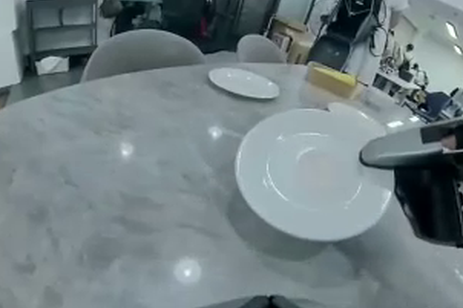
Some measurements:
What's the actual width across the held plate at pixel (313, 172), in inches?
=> 4.9 in
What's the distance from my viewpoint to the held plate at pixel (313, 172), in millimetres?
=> 217 mm
